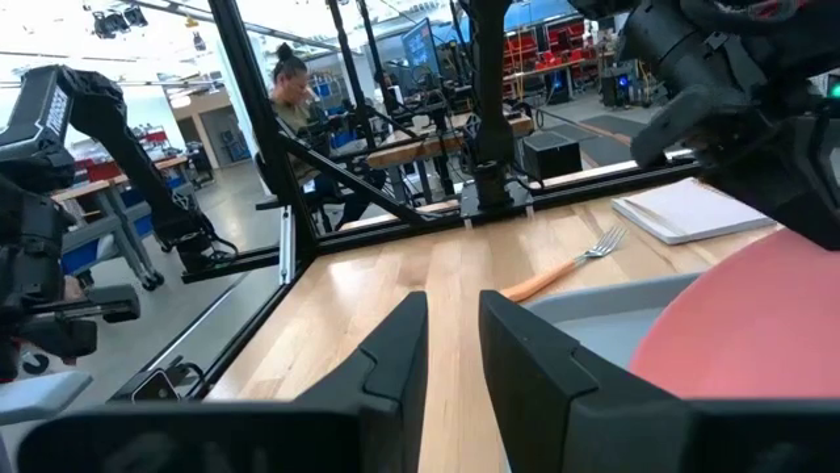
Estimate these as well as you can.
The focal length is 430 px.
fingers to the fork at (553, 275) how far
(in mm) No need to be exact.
421 millimetres.
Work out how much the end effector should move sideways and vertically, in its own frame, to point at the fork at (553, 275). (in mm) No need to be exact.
147 millimetres to the right and 165 millimetres down.
